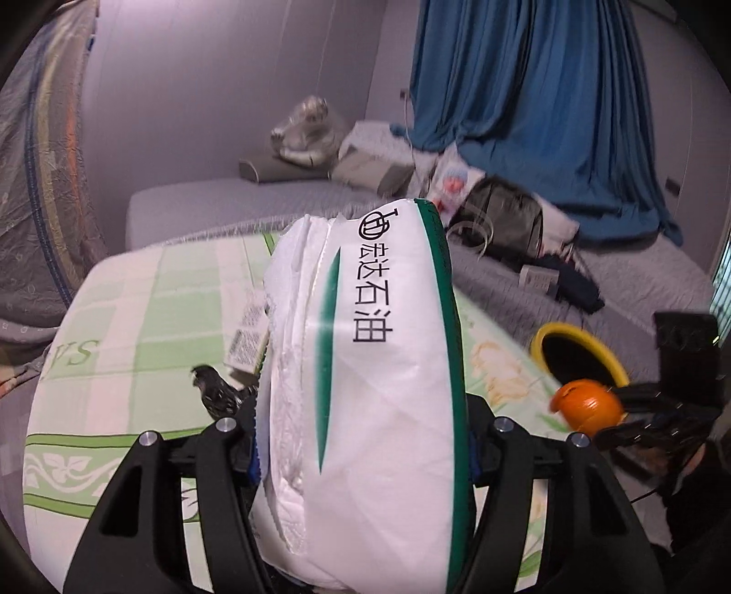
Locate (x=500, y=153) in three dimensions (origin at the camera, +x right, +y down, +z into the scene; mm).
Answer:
(780, -833, 1351)

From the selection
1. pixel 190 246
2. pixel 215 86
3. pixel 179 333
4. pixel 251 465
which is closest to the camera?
pixel 251 465

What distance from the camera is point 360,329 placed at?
0.083m

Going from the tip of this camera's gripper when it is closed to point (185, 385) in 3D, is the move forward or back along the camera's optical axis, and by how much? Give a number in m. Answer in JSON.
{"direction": "forward", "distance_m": 0.114}

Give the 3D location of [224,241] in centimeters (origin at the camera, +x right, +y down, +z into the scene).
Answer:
(-29.3, -11.4, 52.1)

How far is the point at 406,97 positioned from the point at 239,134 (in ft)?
4.351

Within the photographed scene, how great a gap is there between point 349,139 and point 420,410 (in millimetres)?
2222

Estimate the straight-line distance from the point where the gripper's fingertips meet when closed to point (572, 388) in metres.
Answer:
0.168

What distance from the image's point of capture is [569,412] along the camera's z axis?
157 millimetres

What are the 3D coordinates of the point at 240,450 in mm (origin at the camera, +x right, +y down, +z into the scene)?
(-36, 44, 65)

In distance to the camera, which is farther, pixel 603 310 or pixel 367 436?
pixel 603 310

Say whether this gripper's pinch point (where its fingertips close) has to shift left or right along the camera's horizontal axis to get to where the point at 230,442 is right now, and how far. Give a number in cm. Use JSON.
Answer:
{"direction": "left", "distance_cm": 3.9}

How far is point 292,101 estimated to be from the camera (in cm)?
164.5

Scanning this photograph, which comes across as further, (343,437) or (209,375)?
(209,375)

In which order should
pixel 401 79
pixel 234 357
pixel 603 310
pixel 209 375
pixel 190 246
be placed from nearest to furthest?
pixel 209 375
pixel 234 357
pixel 190 246
pixel 603 310
pixel 401 79

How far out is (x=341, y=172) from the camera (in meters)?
1.777

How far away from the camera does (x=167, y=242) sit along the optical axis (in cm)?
73.9

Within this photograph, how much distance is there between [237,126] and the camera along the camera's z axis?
1477 mm

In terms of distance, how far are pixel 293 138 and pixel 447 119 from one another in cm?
104.3

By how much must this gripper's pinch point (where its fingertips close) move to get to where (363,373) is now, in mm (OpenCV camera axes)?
(0, -14, -55)

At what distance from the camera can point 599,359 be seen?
1.544 feet

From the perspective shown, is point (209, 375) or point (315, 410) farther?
point (209, 375)

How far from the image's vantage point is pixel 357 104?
2.060m

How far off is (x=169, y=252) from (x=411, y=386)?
56.8 cm

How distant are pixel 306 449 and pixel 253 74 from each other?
2.092 metres

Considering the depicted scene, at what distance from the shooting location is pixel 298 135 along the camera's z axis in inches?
63.53

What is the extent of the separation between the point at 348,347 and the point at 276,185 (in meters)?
1.695
